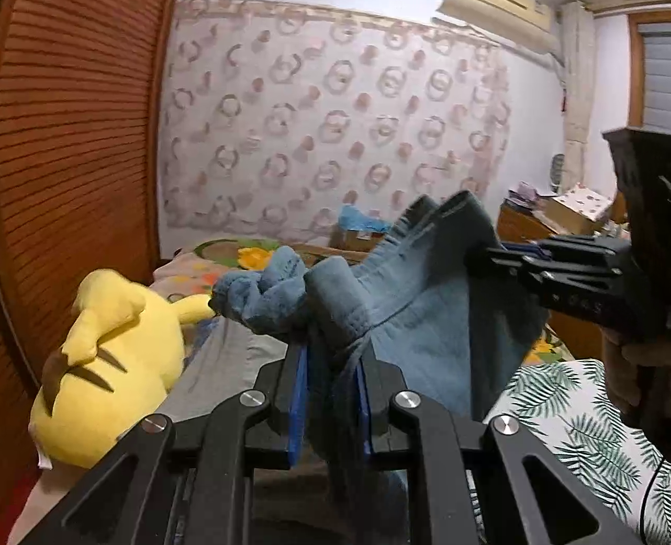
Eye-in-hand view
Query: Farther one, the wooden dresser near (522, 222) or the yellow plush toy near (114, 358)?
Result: The wooden dresser.
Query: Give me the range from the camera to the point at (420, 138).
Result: 1.86 meters.
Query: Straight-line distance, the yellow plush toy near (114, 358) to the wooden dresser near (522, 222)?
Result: 2.20 meters.
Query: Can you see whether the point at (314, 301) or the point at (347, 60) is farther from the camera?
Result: The point at (347, 60).
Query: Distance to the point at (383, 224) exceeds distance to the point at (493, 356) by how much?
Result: 1.83 meters.
